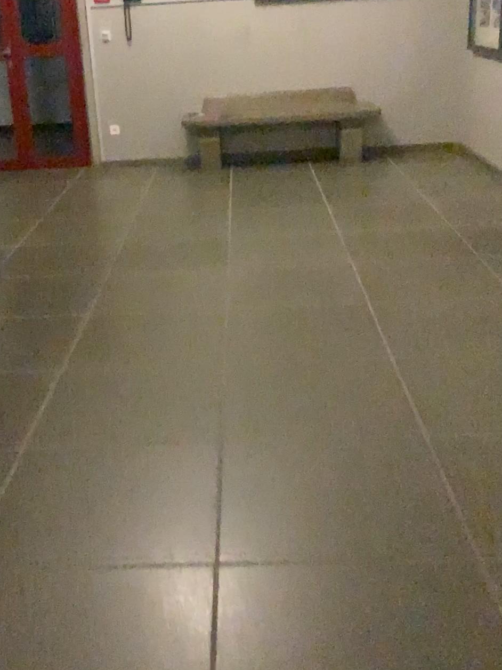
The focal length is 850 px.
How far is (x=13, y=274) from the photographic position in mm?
4651

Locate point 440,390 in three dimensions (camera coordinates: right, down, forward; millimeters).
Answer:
(701, 206, 3218)

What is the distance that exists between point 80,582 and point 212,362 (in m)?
1.43

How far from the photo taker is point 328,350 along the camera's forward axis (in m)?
3.60

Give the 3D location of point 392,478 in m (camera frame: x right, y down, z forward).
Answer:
(0.43, 0.44, 2.64)

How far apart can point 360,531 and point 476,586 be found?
35cm

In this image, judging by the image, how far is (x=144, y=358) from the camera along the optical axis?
3.56m

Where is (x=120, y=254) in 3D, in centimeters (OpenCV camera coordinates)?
(-76, -47, 492)

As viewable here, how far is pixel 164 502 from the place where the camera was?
8.36 ft

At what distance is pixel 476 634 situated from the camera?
2006 millimetres

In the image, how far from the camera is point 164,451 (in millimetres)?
2843

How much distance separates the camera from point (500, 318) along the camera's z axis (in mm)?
3877

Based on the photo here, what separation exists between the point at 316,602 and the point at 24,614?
72 centimetres

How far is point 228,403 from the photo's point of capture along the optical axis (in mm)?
3164

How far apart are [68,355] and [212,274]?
1166mm

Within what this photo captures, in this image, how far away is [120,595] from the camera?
85.1 inches
